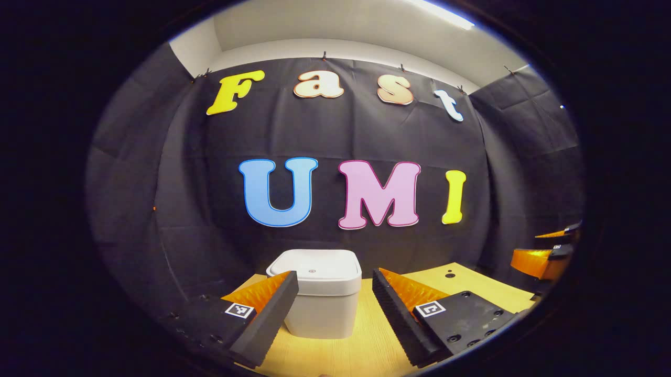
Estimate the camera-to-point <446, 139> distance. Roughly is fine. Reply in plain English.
Depth: 671 millimetres.
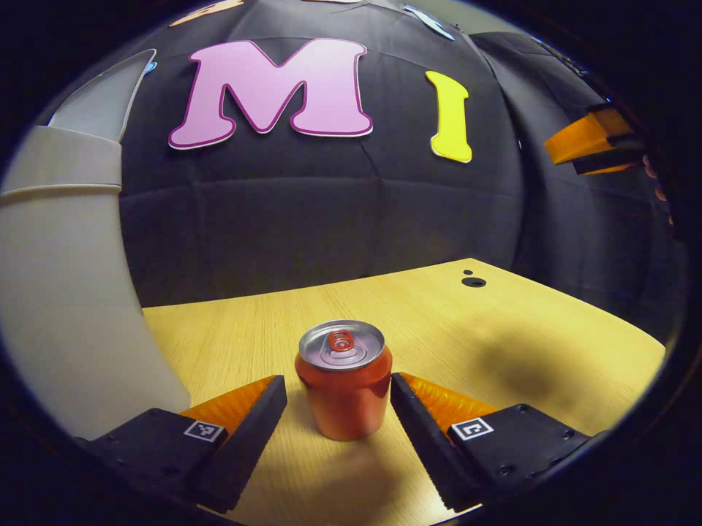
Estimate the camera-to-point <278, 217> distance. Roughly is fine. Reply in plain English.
Depth: 398 millimetres.
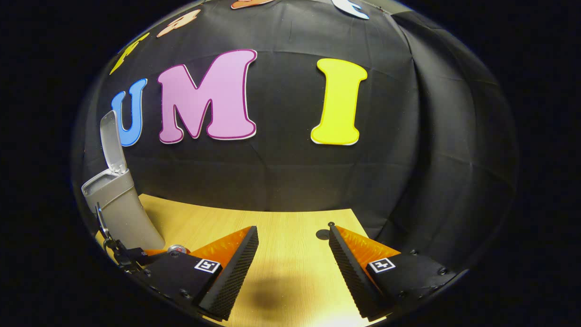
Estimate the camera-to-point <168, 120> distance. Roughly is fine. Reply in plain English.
Depth: 358 millimetres.
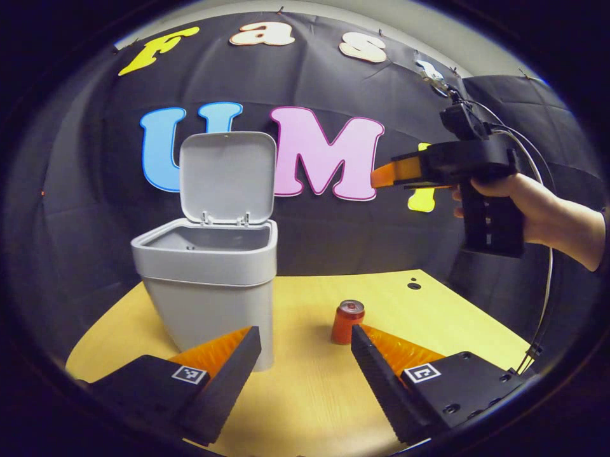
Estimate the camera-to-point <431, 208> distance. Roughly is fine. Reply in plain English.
Depth: 707 millimetres.
